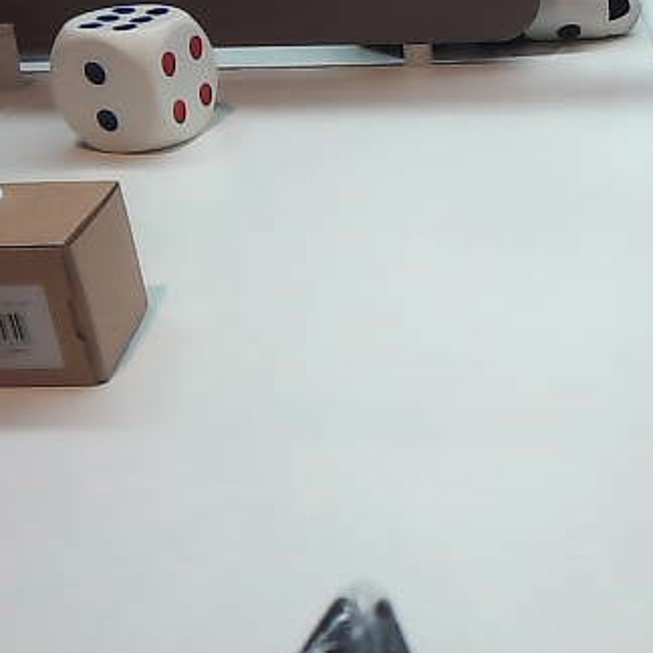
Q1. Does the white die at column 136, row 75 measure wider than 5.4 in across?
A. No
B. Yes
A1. A.

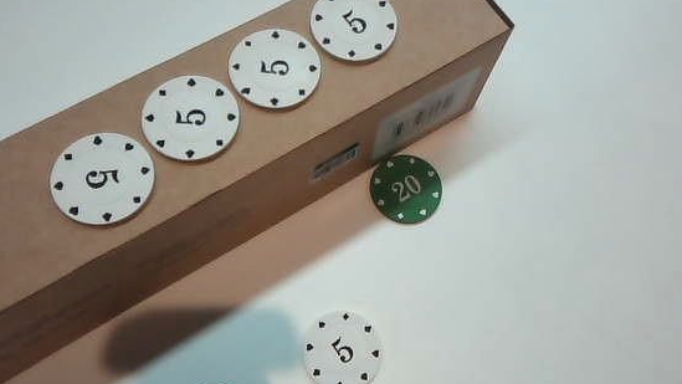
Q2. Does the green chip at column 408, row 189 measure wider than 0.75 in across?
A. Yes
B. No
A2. A.

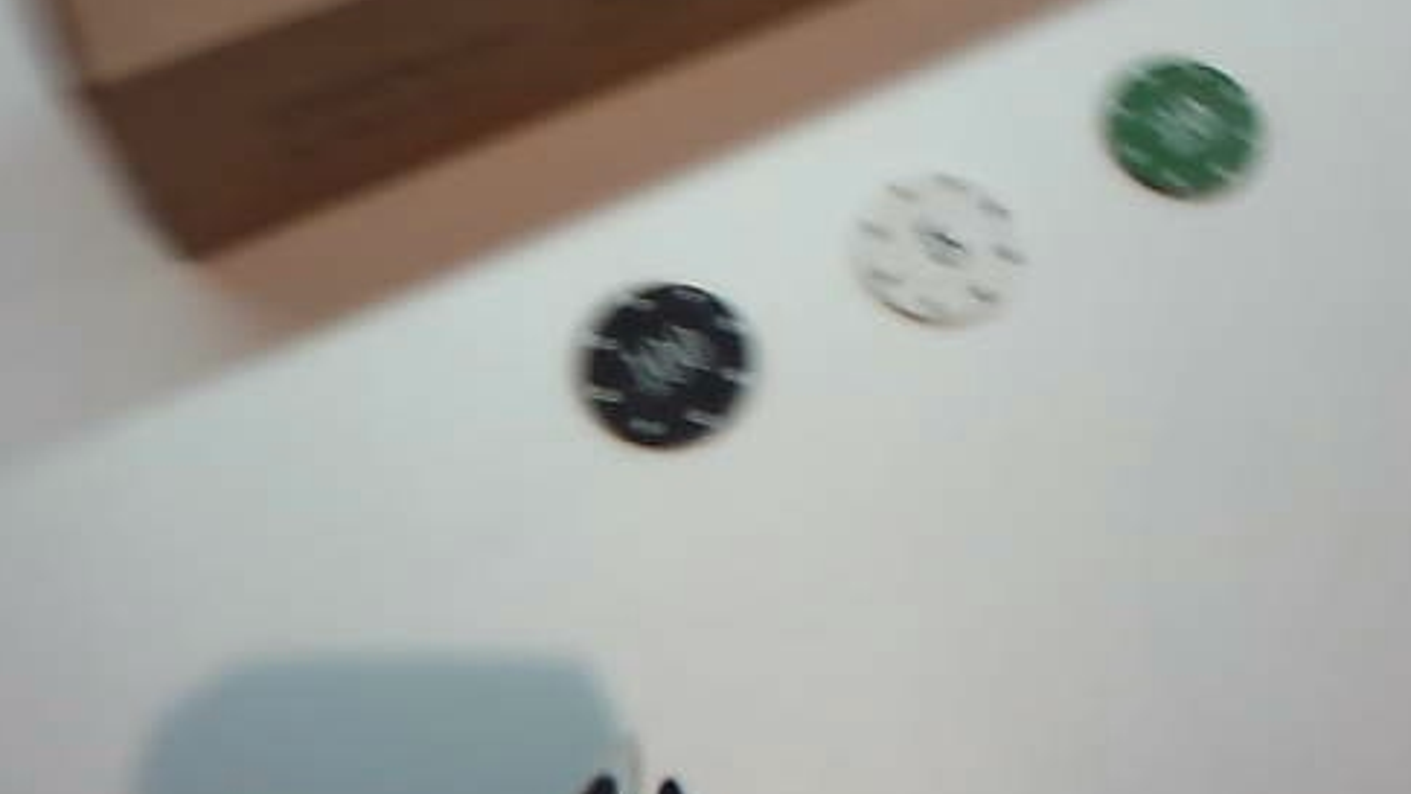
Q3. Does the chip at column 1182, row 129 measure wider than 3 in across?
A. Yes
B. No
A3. B.

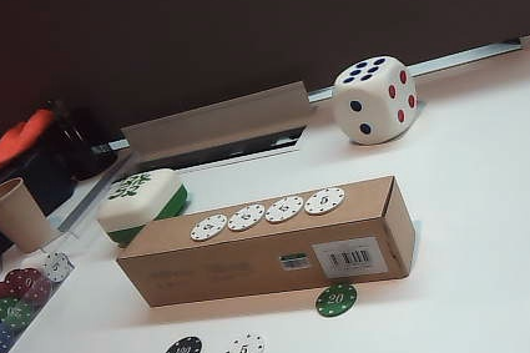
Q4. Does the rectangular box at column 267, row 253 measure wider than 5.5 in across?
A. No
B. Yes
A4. A.

